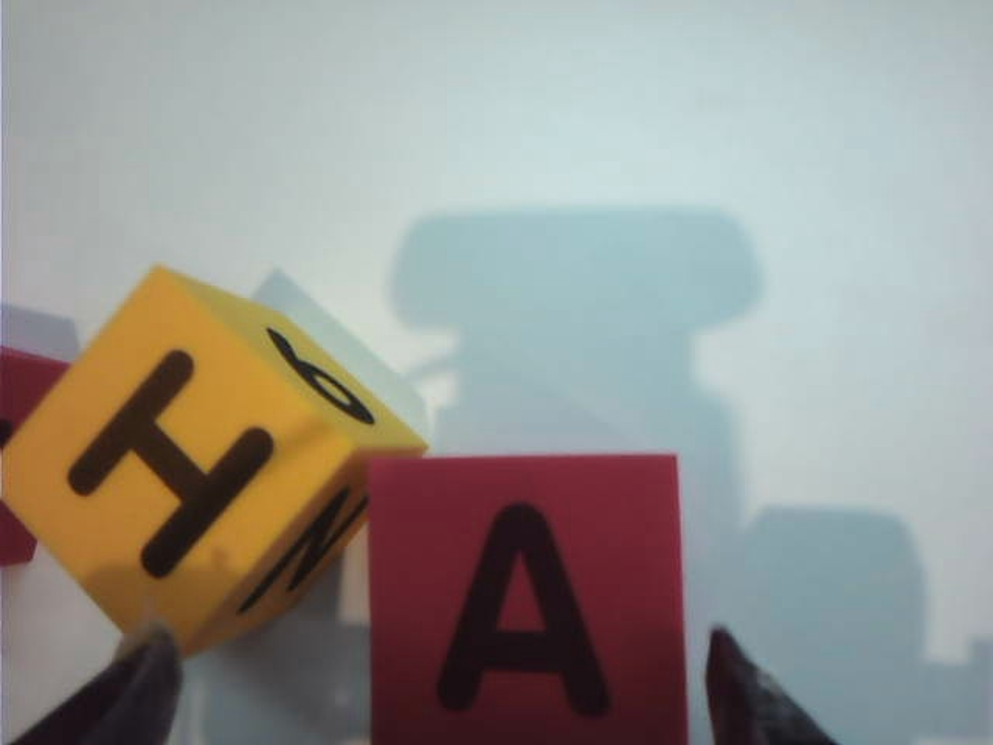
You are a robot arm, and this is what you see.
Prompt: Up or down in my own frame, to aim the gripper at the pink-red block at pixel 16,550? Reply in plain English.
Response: Go down.

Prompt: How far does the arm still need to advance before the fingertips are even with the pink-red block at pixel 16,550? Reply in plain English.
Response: That'd be 6.1 centimeters.

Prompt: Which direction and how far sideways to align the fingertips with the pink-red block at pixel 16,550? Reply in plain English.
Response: I'd say 11.3 centimeters left.

